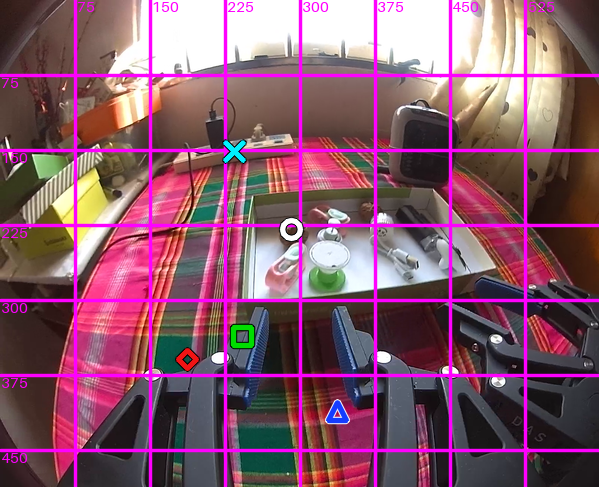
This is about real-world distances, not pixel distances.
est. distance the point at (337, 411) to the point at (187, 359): 12.3cm
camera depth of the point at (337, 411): 13.2cm
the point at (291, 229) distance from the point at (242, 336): 14.4cm
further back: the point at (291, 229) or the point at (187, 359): The point at (291, 229)
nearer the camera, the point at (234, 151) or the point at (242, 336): The point at (242, 336)
